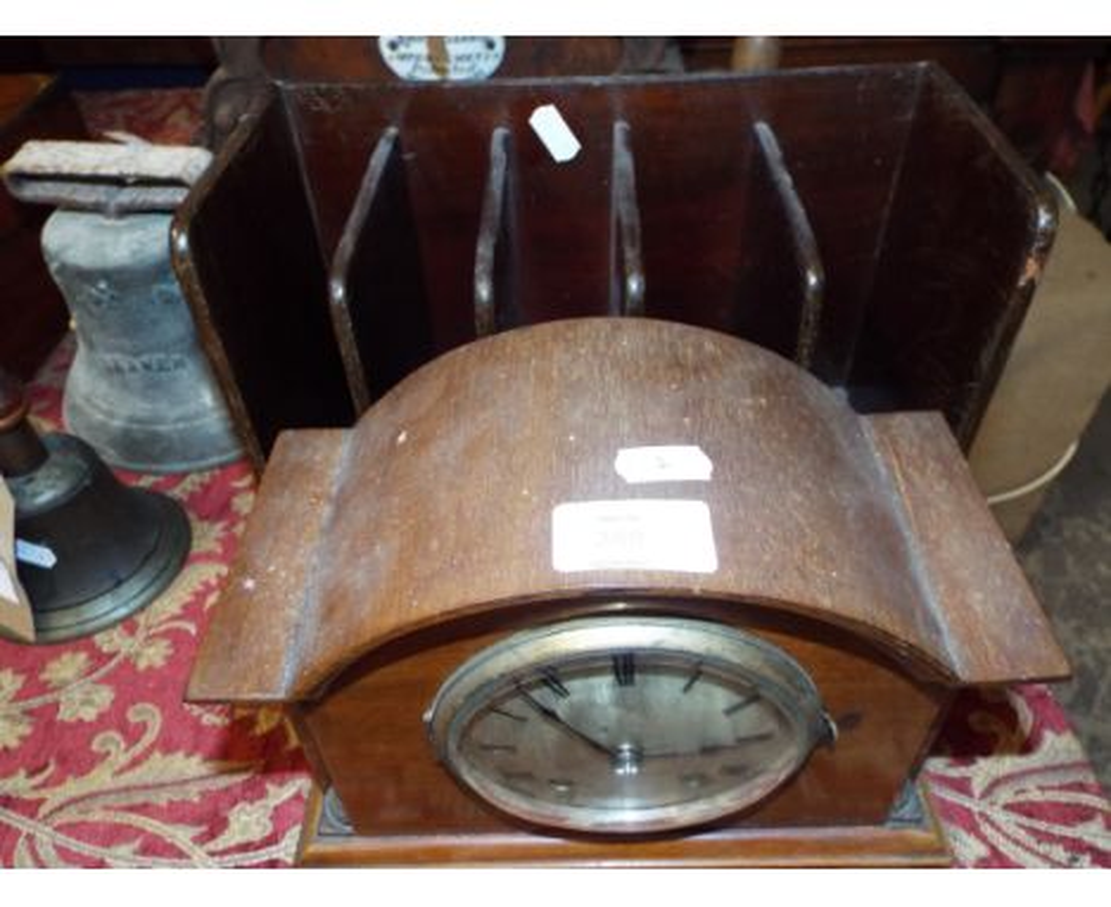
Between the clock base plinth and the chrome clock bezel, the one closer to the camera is the chrome clock bezel.
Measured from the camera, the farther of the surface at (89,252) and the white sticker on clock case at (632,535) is the surface at (89,252).
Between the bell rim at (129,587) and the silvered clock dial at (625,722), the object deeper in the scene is the bell rim.
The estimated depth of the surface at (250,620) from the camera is 44 centimeters.
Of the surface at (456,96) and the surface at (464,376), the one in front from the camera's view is the surface at (464,376).
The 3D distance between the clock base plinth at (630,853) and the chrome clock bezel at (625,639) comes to 14 centimeters.
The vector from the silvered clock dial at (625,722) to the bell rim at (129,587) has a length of 31 centimeters.
